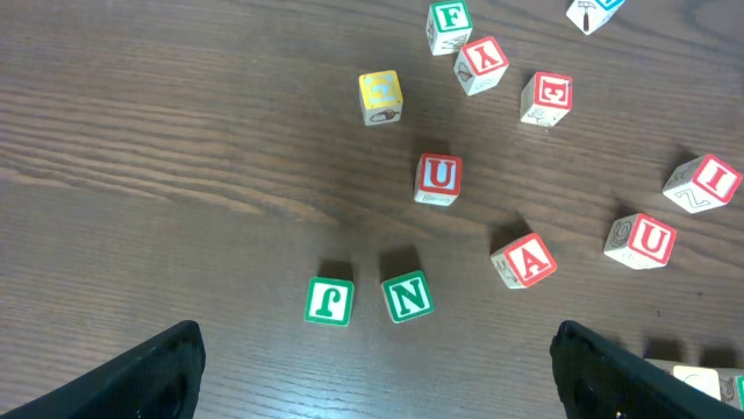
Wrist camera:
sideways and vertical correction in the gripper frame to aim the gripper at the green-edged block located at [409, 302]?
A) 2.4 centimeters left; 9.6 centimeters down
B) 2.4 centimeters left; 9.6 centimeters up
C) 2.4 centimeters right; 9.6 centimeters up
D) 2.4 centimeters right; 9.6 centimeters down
D)
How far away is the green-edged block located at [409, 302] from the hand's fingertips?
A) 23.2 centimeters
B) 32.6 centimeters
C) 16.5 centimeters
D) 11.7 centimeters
C)
